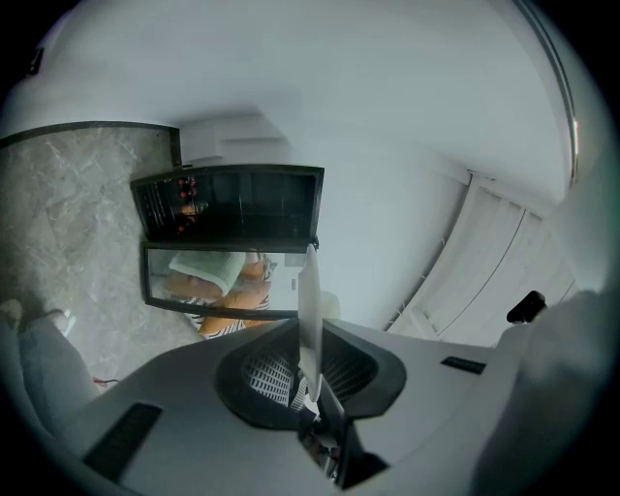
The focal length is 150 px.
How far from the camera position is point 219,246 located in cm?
63.9

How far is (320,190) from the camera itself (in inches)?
23.81

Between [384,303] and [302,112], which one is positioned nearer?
[302,112]

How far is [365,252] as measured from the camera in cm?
141.4

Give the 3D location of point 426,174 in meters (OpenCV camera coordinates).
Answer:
(1.052, -0.663, 1.026)

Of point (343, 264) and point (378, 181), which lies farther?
point (343, 264)

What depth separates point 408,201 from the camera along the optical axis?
1163 mm

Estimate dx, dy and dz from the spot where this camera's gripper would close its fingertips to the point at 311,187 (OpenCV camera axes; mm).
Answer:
(0, -323, 507)

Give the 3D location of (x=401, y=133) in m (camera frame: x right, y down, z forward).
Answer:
(0.696, -0.876, 0.829)

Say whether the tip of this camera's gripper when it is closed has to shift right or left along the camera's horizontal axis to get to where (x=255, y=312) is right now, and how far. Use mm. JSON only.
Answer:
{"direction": "left", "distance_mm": 282}

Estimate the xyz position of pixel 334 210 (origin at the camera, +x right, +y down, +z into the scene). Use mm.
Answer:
(201, -304, 1145)

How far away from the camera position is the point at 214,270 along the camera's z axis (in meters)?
0.717

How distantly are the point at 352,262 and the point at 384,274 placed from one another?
52.7 cm

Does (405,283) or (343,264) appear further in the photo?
(405,283)

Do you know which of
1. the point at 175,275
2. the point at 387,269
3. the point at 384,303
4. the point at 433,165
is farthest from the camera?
the point at 384,303

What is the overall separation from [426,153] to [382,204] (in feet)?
2.035

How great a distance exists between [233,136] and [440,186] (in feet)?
5.941

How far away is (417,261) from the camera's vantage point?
160.7cm

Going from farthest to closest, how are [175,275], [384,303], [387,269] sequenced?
[384,303]
[387,269]
[175,275]

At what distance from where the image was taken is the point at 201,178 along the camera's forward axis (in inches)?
28.71

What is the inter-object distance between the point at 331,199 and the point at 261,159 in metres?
0.586

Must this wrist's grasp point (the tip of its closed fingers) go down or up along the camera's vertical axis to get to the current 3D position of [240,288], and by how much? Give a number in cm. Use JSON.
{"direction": "down", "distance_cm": 21.3}

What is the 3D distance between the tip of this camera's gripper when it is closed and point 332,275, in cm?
145.4

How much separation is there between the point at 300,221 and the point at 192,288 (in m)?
0.717

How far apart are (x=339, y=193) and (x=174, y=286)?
126.0 centimetres

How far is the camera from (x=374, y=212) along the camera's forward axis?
1.190 meters

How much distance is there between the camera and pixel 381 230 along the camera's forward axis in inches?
50.87
